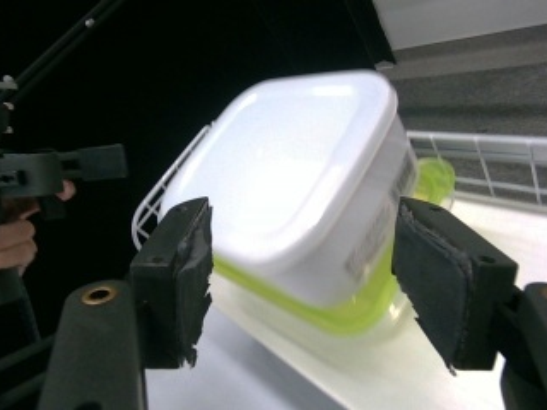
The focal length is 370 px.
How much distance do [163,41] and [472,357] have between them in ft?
4.21

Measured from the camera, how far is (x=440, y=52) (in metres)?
1.80

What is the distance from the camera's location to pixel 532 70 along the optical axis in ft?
4.76

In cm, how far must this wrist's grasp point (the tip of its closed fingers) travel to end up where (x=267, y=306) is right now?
17.8

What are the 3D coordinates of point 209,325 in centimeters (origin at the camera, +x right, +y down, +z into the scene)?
(-10.0, 18.8, 57.8)

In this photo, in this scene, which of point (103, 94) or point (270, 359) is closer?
point (270, 359)

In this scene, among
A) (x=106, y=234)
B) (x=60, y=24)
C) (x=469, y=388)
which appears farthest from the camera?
(x=106, y=234)

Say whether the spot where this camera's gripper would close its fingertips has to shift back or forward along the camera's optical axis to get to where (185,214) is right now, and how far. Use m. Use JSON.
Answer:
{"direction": "back", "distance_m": 0.022}

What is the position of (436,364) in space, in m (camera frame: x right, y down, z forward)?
(0.085, 0.083, 0.192)

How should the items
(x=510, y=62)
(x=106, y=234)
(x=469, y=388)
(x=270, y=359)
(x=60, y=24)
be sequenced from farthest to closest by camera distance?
(x=510, y=62) > (x=106, y=234) > (x=60, y=24) > (x=270, y=359) > (x=469, y=388)

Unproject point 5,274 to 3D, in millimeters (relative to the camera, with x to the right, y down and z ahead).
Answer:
(-206, 53, 282)

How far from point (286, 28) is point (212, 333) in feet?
4.23

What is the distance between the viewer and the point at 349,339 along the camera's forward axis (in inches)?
8.88

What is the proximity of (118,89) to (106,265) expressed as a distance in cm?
57.8

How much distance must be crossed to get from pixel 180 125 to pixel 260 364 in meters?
0.98

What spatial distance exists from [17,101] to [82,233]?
0.42 metres

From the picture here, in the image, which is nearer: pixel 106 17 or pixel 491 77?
pixel 106 17

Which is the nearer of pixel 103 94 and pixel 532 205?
pixel 532 205

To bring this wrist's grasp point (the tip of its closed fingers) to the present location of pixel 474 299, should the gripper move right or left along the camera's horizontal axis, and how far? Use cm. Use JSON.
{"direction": "right", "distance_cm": 2.9}

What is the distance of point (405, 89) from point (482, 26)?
395 mm

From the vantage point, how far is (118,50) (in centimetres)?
108.7

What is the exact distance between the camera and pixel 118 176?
27.2 cm

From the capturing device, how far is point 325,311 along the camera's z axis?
0.19 meters

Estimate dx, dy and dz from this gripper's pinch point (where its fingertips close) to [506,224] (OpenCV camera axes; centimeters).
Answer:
(12.8, 0.3, 10.4)

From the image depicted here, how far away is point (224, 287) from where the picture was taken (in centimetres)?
31.4

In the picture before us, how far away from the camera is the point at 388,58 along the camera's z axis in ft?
6.32

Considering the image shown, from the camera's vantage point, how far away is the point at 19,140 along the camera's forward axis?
998mm
